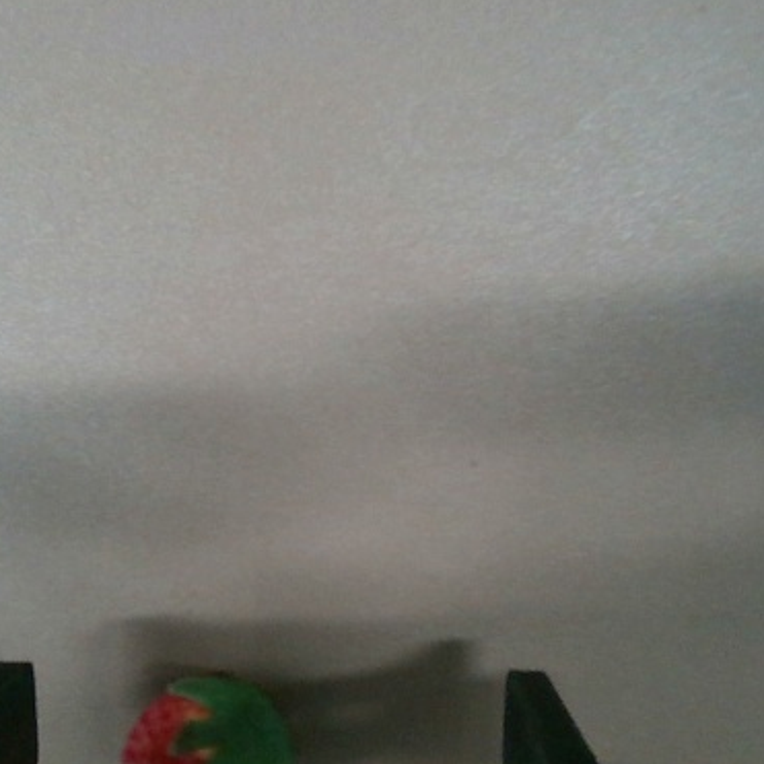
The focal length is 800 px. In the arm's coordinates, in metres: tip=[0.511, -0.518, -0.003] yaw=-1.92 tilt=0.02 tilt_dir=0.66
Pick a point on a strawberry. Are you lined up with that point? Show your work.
Strawberry: pixel (206, 754)
Where the gripper would land: (271, 714)
Error right in the picture ≈ -0.011 m
Error up in the picture ≈ 0.000 m
Picture right, in the arm's axes = (cos(yaw), sin(yaw)) = (cos(-1.92), sin(-1.92)) = (-0.342, -0.940)
Picture up, in the arm's axes = (-sin(yaw), cos(yaw)) = (0.940, -0.342)
Move = error right × picture right + error up × picture up = -0.011 × (-0.342, -0.940) + 0.000 × (0.940, -0.342) = (0.004, 0.010) m
Target = tip + move = (0.511, -0.518) + (0.004, 0.010) = (0.515, -0.508) m
Length of the move = √(0.004² + 0.010²) = 0.011 m
Lined up (within 0.02 m)? 0.011 < 0.02, so yes
